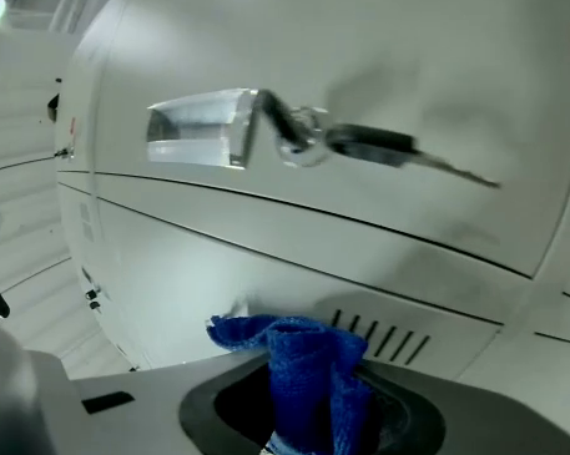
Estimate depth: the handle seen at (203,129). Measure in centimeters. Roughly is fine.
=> 11
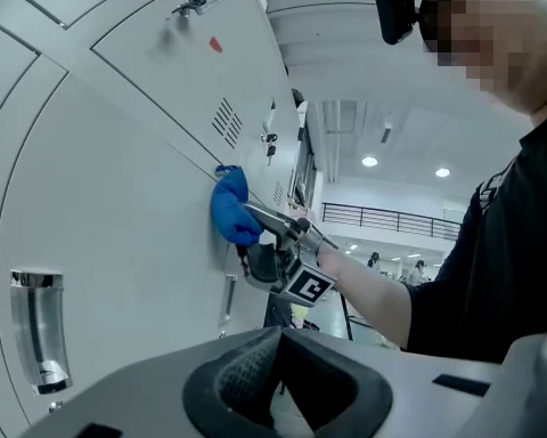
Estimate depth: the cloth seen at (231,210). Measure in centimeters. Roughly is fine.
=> 24
